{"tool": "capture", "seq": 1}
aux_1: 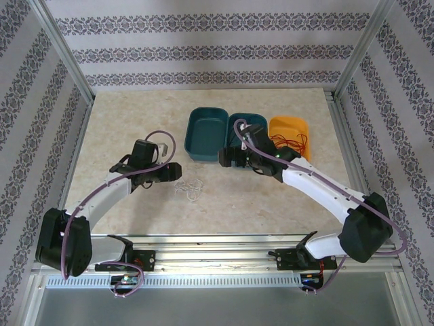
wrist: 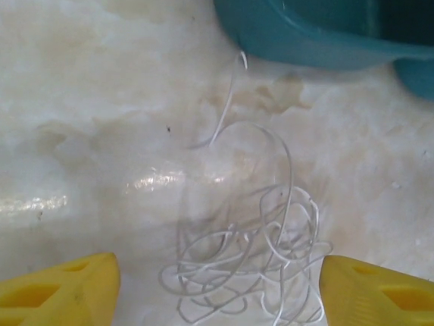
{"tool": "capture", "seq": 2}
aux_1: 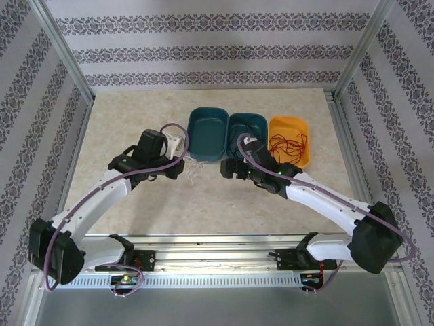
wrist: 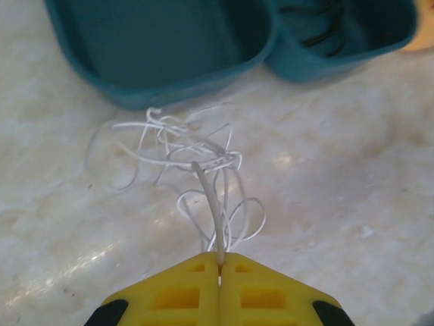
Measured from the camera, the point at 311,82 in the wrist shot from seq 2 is 31.7 centimetres away.
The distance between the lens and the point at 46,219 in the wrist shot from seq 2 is 22.9 centimetres.
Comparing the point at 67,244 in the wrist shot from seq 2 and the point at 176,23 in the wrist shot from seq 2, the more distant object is the point at 176,23 in the wrist shot from seq 2.
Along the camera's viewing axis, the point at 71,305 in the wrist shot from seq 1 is 6.6 centimetres out.
